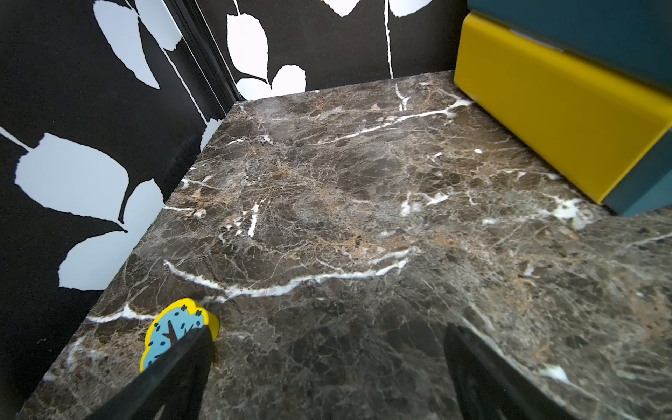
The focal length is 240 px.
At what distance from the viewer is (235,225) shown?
0.24 metres

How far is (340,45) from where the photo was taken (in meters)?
0.37

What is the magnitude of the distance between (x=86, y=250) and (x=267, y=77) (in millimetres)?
338

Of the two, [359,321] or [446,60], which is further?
[446,60]

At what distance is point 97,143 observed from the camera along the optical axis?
260mm

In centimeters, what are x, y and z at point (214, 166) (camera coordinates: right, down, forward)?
(-15.3, -4.7, 31.4)

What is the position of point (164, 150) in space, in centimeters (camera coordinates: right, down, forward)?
(-23.2, -7.0, 33.1)

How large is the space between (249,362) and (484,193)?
0.22 m

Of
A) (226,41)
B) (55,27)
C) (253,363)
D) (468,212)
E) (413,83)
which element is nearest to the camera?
(253,363)

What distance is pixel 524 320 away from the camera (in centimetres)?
14.1

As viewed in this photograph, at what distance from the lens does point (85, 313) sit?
0.24m

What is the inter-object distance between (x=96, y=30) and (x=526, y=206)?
1.526 feet

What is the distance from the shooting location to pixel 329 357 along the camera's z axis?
5.91 inches

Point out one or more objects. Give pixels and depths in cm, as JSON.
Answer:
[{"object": "little sticker", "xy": [171, 330], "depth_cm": 16.7}]

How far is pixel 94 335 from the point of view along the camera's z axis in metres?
0.19

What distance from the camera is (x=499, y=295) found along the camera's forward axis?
0.498 ft

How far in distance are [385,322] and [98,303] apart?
0.832 ft
